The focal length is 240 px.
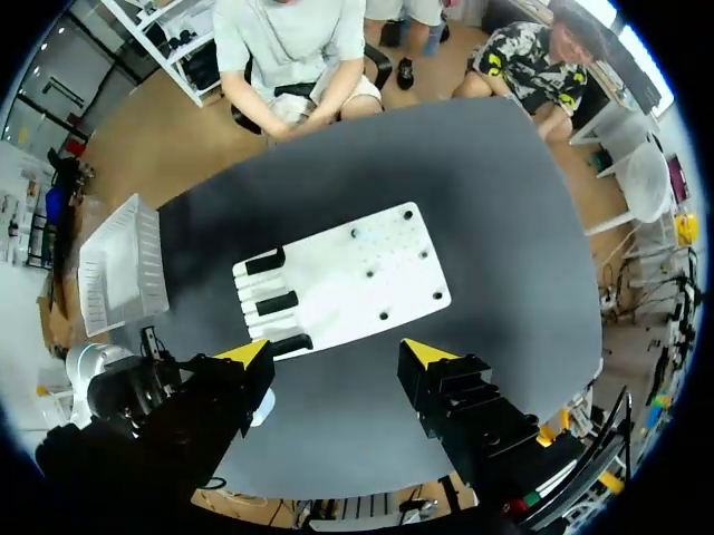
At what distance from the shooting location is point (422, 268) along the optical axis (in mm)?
320

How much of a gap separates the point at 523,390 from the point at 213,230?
622 mm

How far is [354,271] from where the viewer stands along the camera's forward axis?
32.8 cm

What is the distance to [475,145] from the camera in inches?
13.56

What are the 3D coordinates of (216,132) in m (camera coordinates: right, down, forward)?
(-0.891, -0.899, 1.300)

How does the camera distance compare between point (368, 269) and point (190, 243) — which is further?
point (190, 243)

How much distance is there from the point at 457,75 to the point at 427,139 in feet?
5.17

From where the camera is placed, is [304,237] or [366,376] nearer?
[366,376]

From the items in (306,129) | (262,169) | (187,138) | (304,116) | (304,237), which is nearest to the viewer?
(304,237)

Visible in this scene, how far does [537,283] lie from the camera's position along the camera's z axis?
302 mm

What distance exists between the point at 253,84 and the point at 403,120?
0.65 m

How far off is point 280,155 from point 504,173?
40.3cm

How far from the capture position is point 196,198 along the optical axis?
0.38m

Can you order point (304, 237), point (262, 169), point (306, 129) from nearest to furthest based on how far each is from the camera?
1. point (304, 237)
2. point (262, 169)
3. point (306, 129)

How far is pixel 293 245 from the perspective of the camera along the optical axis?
0.34m

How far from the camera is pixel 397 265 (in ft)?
1.06

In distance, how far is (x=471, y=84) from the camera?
0.60 meters

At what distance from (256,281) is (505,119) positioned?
1.905 feet

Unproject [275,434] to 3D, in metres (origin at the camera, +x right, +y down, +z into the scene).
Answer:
(-0.118, 0.297, 0.310)

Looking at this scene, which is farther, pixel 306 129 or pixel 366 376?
pixel 306 129

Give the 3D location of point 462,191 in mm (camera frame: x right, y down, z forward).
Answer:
(190, -112, 336)

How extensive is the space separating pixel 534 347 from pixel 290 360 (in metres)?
0.41

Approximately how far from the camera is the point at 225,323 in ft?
1.13
